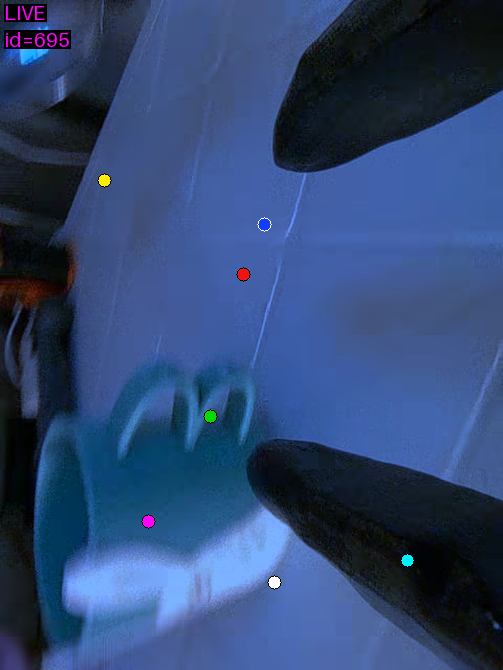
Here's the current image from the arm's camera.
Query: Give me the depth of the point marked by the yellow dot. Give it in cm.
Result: approx. 43.5 centimeters
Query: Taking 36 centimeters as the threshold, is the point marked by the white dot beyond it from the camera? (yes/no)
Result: no
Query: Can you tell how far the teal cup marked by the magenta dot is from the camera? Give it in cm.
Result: approx. 13.2 centimeters
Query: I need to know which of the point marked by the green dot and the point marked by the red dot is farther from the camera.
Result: the point marked by the red dot
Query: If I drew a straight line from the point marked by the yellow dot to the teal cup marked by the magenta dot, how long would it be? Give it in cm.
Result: approx. 39.1 centimeters
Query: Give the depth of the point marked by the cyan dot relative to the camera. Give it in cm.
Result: approx. 5.5 centimeters
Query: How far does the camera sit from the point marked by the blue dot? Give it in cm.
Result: approx. 22.6 centimeters
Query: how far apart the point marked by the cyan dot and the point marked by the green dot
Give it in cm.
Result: approx. 11.8 centimeters
